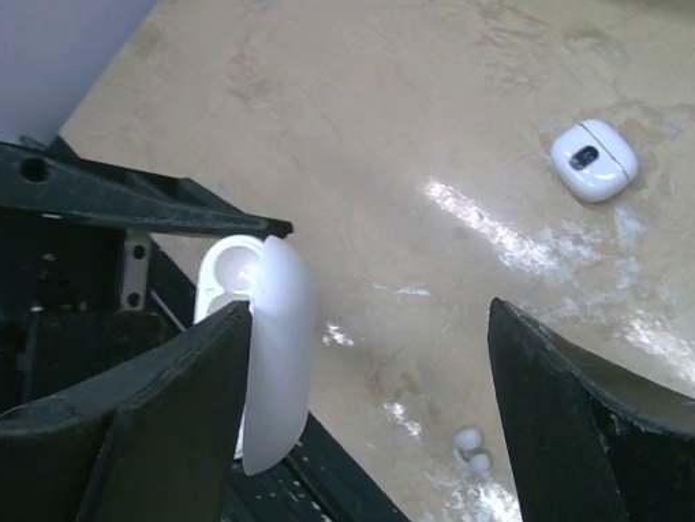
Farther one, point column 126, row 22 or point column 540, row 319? point column 126, row 22
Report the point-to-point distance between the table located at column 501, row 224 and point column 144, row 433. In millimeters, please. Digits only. 328
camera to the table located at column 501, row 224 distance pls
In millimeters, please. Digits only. 374
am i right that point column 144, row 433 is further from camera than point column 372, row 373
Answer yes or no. no
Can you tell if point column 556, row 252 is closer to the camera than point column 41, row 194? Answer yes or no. no
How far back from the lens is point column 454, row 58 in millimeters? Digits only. 428
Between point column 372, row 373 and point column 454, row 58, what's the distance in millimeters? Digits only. 258
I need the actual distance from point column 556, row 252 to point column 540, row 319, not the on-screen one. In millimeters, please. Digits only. 47
